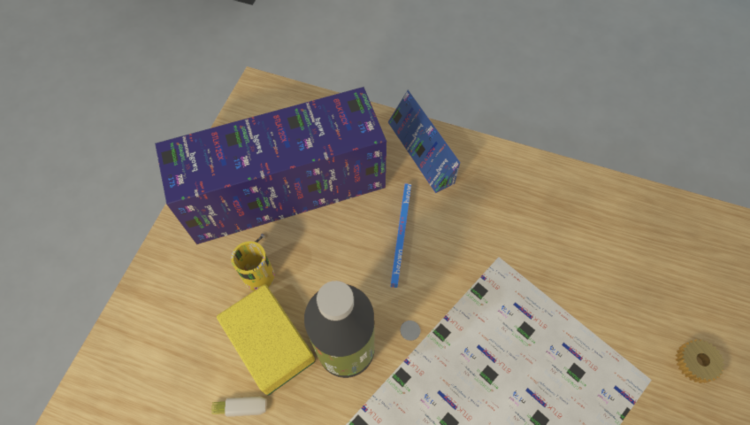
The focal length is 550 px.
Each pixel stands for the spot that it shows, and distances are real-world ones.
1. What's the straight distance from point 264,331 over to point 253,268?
9 centimeters
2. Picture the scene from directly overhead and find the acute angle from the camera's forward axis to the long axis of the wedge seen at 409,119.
28 degrees
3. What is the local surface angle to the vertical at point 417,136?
29 degrees
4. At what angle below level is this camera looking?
63 degrees
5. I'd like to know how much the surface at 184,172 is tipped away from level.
0 degrees
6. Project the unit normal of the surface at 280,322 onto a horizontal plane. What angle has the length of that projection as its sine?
0 degrees
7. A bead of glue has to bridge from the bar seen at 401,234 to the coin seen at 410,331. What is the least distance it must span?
4 centimeters
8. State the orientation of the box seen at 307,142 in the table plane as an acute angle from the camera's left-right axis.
19 degrees
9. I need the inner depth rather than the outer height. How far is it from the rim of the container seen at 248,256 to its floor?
6 centimeters
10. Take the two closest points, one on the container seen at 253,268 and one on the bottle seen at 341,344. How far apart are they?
9 centimeters
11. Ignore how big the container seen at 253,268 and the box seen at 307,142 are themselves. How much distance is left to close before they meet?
5 centimeters
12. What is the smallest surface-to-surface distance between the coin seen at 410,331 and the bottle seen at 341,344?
3 centimeters
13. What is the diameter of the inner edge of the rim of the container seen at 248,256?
3 centimeters
